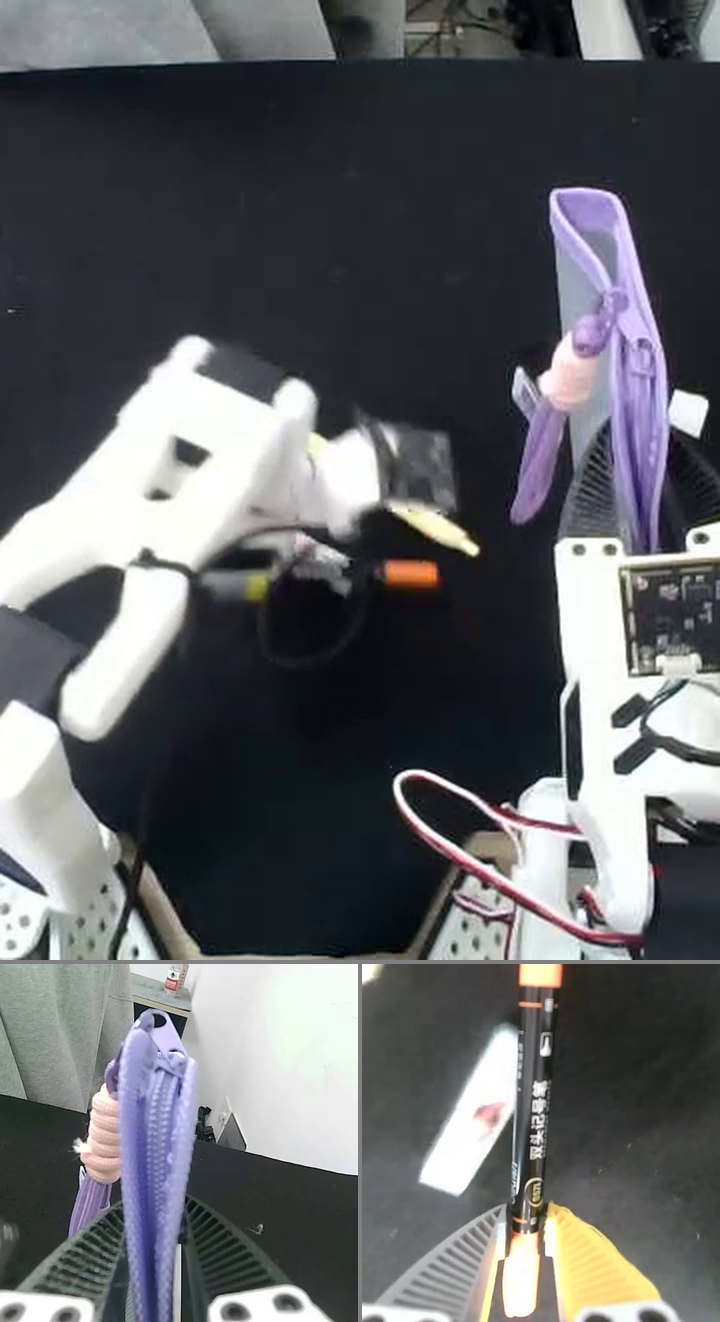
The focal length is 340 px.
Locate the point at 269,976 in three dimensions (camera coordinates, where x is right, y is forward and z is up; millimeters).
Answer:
(311, 1153, 573)

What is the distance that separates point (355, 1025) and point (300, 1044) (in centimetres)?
19.5

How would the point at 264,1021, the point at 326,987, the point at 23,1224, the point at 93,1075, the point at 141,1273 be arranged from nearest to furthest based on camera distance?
the point at 141,1273 < the point at 23,1224 < the point at 93,1075 < the point at 326,987 < the point at 264,1021

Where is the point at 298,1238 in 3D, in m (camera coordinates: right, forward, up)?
(0.142, 0.401, -0.114)

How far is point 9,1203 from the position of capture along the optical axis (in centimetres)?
33.6

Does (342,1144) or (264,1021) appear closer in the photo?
(342,1144)

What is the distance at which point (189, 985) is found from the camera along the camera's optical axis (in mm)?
1406

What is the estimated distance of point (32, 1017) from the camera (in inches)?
18.45

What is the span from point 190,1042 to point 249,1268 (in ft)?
4.788

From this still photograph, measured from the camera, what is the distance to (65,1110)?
490 millimetres

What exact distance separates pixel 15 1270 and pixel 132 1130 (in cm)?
24.1

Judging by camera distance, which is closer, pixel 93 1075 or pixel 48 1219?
pixel 48 1219

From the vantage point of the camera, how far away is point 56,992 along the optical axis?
1.625 feet

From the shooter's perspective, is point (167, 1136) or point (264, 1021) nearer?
point (167, 1136)

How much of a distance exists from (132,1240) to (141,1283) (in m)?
0.014

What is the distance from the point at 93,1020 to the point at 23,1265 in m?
0.444

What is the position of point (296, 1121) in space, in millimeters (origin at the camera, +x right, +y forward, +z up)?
(305, 873, 55)

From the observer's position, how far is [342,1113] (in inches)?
28.17

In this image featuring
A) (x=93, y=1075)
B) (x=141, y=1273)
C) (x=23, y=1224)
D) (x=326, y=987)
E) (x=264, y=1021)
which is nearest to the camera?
(x=141, y=1273)

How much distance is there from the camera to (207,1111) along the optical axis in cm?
155.6

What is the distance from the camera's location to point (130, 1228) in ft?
0.343

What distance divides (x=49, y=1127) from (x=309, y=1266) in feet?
1.180

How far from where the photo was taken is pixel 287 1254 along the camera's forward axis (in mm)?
377
